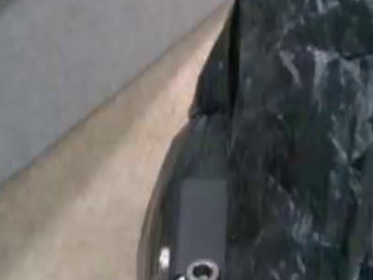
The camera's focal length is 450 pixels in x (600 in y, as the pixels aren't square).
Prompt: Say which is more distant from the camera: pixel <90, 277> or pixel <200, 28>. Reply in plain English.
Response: The farther one is pixel <200, 28>.

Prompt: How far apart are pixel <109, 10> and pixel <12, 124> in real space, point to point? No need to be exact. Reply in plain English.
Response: About 146 mm apart.

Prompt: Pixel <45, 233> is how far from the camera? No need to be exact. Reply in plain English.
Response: Estimated at 496 mm.

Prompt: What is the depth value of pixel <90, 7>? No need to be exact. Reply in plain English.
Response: Around 504 mm.

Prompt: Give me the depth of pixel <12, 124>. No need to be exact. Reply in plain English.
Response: 490 mm, roughly.

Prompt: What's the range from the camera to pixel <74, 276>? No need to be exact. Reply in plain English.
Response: The camera is 469 mm from pixel <74, 276>.

